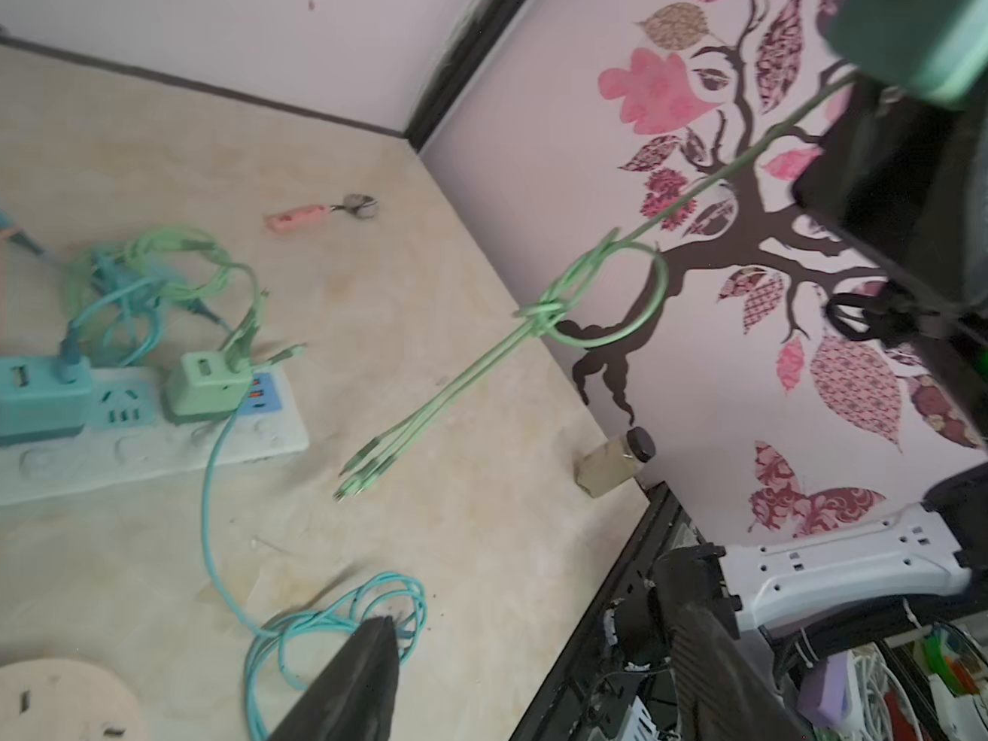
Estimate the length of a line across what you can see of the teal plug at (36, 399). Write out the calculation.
Real span ~ 4.6 cm
Edges: (33, 355), (40, 439)
Apparent span = sqrt((40 - 33)**2 + (439 - 355)**2) = 84 px
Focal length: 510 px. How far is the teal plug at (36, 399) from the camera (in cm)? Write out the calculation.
Distance from the camera = focal length * real span / apparent span = 510 * 4.6 / 84 = 27.9 cm
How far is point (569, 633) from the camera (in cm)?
53.2
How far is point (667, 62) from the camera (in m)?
0.754
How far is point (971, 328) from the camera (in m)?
0.182
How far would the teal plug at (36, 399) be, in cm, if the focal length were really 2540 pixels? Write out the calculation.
Distance from the camera = focal length * real span / apparent span = 2540 * 4.6 / 84 = 139.1 cm
